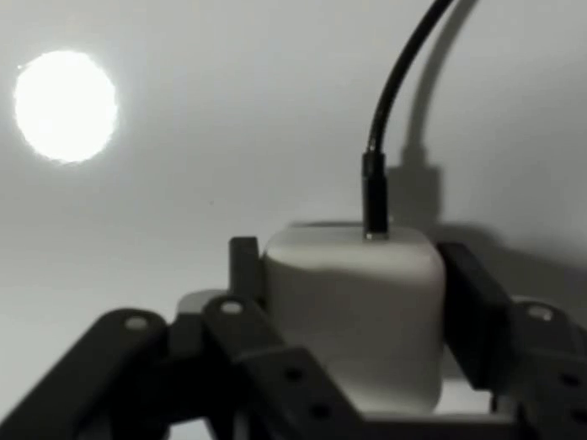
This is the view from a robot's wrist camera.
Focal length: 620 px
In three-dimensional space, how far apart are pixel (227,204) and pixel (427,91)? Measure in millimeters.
Straight line: 65 millimeters.
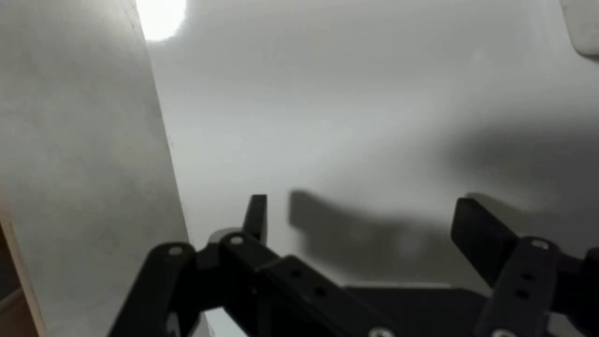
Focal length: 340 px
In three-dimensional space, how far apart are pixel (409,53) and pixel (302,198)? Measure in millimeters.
Straight line: 89 millimeters.
